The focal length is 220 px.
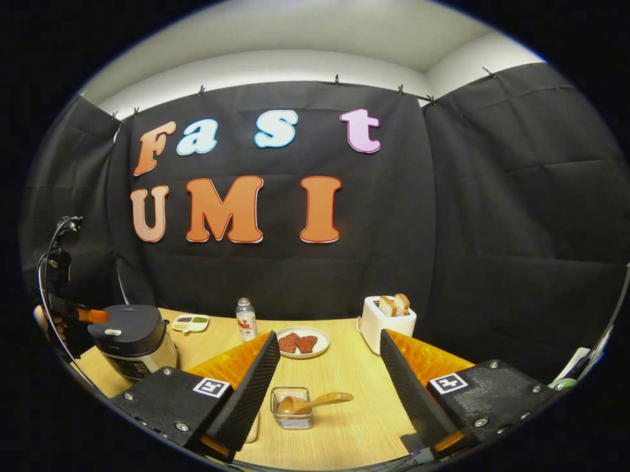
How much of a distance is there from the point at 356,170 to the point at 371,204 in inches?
6.88

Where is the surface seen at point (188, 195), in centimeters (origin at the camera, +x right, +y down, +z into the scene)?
(-57.4, -21.2, 80.3)

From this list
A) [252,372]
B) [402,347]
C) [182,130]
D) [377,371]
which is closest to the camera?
[252,372]

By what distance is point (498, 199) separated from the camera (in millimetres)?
562

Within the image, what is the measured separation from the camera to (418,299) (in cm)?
87.4

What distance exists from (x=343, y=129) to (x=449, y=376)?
0.99 m

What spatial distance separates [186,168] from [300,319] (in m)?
0.94

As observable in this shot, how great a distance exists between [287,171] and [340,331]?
74.7 cm

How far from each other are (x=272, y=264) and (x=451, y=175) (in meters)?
0.94

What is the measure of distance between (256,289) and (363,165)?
0.76 meters

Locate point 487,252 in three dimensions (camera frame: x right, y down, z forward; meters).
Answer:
(0.673, 0.067, 0.606)

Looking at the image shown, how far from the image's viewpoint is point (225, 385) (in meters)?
0.06

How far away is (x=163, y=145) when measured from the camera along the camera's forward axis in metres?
0.77

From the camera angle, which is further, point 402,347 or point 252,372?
point 402,347

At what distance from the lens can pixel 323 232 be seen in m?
0.84

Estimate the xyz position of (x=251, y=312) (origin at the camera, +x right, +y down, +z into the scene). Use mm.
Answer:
(-209, 277, 609)

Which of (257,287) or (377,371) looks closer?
(377,371)

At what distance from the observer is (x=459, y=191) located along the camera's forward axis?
0.76m

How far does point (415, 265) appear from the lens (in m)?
0.86

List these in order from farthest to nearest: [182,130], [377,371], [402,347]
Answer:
[182,130], [377,371], [402,347]

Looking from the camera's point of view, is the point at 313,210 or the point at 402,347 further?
the point at 313,210

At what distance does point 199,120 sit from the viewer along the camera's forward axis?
2.561 feet

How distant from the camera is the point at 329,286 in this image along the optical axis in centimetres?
84.9
